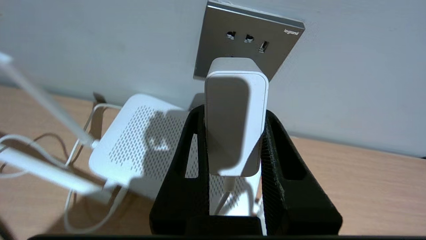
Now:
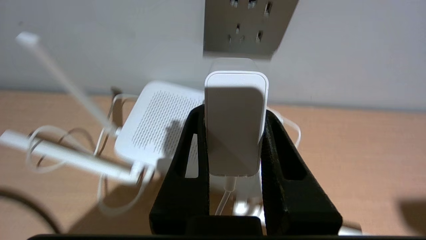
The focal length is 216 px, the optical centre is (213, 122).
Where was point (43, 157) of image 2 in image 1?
[5, 164]
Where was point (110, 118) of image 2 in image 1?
[88, 127]
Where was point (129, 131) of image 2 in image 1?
[107, 145]
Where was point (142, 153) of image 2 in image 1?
[118, 170]
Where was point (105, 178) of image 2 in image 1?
[74, 192]
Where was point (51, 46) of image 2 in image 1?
[29, 49]
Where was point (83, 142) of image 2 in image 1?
[55, 149]
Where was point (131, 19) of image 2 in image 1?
[121, 35]
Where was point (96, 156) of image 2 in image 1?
[67, 167]
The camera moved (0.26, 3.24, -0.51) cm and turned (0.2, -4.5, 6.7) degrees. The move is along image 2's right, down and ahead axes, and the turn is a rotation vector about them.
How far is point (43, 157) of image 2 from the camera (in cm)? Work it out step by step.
In image 1: (5, 164)
Lens distortion: too large to triangulate
Depth ~ 29.9 cm
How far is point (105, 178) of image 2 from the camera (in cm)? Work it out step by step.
In image 1: (74, 192)
Lens distortion: small
Without the rotation = (74, 192) rotated by (-0.2, 4.5, -6.7) degrees = (105, 204)
Parallax in y = 204 - 178 = 26 px
Pixels from centre = 204 - 122 = 82 px
Depth = (focal length * move down - pixels from centre * move ahead) / parallax = (216 * 3.24 - 82 * (-0.51)) / 26 = (699.84 - (-41.82)) / 26 = 741.66 / 26 = 28.5 cm
